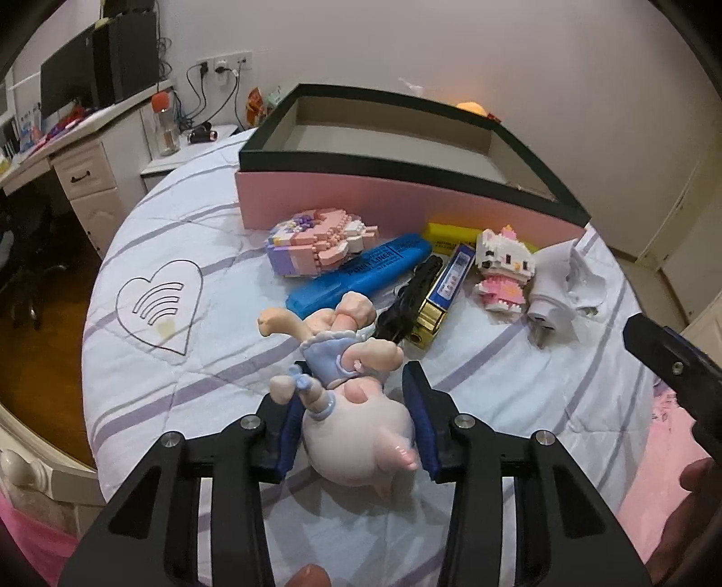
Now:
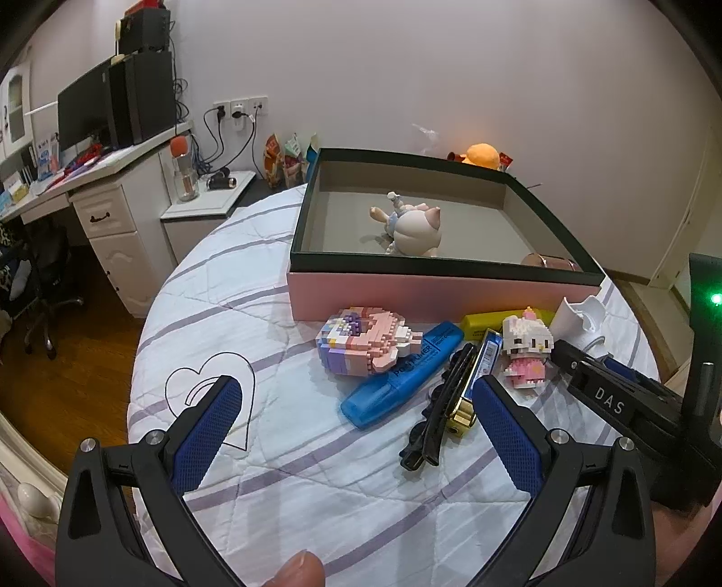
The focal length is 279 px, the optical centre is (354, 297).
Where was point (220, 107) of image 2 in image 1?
[203, 63]
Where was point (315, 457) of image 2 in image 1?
[255, 363]
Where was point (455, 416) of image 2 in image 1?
[417, 318]
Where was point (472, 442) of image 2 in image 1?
[437, 358]
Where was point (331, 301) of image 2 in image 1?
[283, 205]
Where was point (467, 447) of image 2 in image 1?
[432, 361]
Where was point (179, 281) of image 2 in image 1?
[144, 206]
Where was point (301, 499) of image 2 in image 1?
[235, 410]
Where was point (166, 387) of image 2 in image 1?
[117, 299]
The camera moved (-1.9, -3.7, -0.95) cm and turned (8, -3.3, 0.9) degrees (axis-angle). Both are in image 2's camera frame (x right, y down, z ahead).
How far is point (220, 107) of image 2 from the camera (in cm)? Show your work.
In image 1: (203, 63)
Lens distortion: too large to triangulate
Estimated depth ≈ 87.6 cm
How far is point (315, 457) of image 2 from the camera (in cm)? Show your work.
In image 1: (255, 363)
Lens distortion: too large to triangulate
Estimated depth ≈ 13.2 cm
